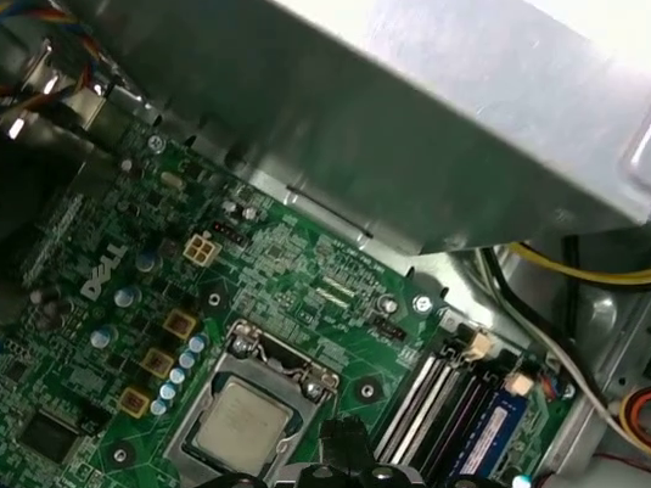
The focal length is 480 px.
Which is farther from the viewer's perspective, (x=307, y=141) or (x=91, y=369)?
(x=91, y=369)

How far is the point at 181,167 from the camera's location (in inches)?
8.16

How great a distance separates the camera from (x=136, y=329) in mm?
201

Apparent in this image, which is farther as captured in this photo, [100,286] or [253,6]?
[100,286]

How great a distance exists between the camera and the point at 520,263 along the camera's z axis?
22.3 centimetres

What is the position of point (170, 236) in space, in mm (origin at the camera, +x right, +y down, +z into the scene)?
(-66, -3, 205)

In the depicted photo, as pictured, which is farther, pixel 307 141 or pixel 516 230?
pixel 307 141

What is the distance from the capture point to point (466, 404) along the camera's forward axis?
20.0 cm

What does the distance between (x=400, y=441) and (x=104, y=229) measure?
155 millimetres

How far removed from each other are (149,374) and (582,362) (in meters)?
0.183

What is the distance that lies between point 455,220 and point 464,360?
3.70 inches

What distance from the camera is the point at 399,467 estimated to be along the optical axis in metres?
0.112

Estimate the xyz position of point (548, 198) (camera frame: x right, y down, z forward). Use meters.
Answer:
(0.035, -0.007, 0.077)

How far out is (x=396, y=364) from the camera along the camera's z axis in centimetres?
20.7

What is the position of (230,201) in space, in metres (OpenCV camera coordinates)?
(-0.041, -0.018, 0.207)

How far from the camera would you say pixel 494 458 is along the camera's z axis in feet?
0.611

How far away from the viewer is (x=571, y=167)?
67mm

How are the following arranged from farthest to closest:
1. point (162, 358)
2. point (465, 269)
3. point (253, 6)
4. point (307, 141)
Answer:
point (465, 269)
point (162, 358)
point (307, 141)
point (253, 6)

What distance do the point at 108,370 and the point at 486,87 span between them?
190 mm

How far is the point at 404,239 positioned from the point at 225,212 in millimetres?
74

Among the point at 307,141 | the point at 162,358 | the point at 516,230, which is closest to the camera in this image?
the point at 516,230

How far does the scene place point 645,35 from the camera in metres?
0.069

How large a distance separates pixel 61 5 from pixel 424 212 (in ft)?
0.374
